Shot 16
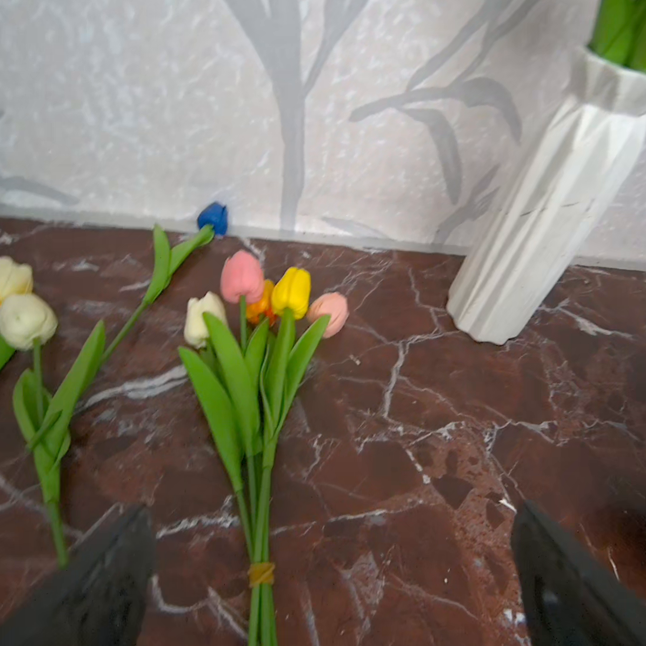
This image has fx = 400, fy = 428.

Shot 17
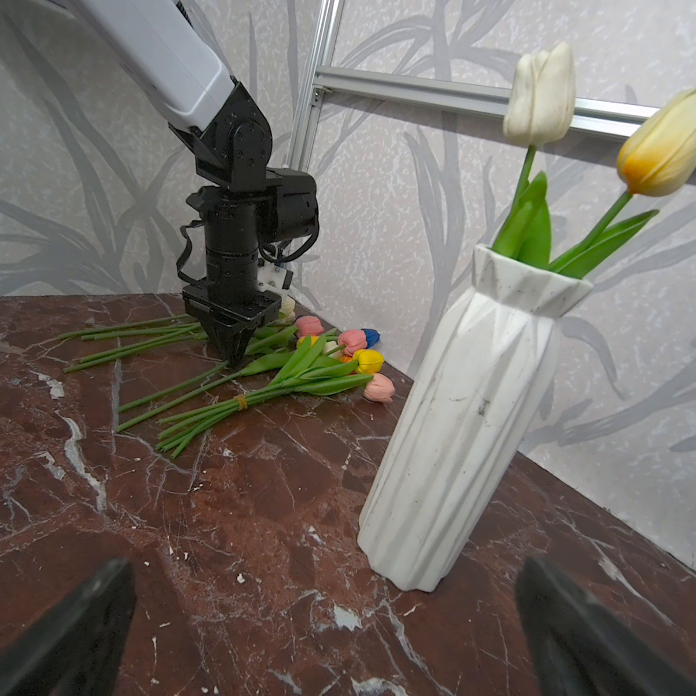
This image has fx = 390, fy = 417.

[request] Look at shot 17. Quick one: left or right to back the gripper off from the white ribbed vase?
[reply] left
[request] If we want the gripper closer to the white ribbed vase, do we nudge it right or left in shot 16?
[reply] right
